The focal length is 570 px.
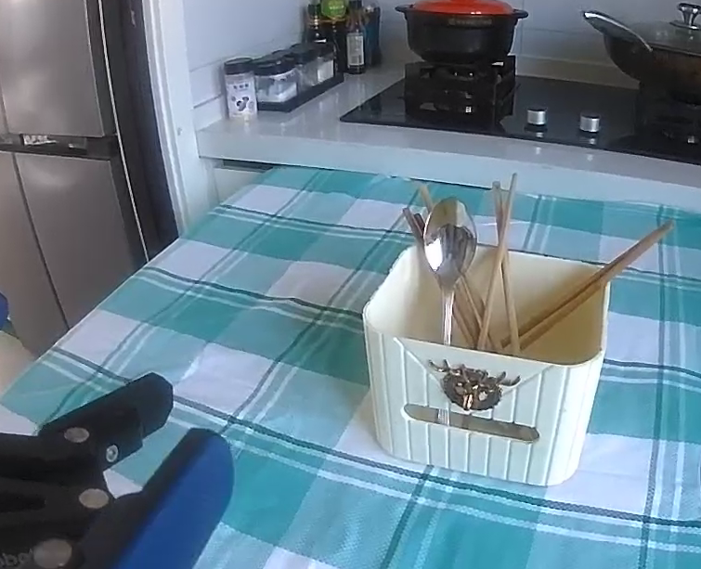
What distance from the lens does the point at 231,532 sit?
0.386 m

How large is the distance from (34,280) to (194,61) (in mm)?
909

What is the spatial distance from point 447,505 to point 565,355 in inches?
5.58

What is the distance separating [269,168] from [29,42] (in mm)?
642

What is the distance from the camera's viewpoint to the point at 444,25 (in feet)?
3.051

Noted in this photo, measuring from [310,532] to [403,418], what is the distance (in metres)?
0.108

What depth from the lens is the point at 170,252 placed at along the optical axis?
0.738 meters

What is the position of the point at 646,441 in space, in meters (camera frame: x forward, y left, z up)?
(0.404, -0.234, -0.131)

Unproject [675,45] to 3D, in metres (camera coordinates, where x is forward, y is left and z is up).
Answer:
(0.736, -0.498, 0.383)

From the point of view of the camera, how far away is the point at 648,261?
0.621 m

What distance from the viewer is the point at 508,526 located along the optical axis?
365 millimetres

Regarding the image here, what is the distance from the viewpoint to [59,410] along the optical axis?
0.501 metres

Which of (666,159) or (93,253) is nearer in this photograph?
(666,159)

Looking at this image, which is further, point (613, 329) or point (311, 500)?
point (613, 329)

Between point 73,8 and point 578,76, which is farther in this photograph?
point 578,76

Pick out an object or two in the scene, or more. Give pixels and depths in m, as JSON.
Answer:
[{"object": "cream ribbed utensil holder", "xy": [488, 392], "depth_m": 0.354}, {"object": "grey fridge", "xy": [19, 30], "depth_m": 0.999}, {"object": "metal spoon", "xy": [448, 252], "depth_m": 0.431}, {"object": "red-lidded pot", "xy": [465, 30], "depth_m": 0.925}, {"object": "wok", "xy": [688, 62], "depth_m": 0.726}]

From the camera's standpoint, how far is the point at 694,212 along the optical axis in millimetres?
682

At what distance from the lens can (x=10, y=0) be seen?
97.2 cm
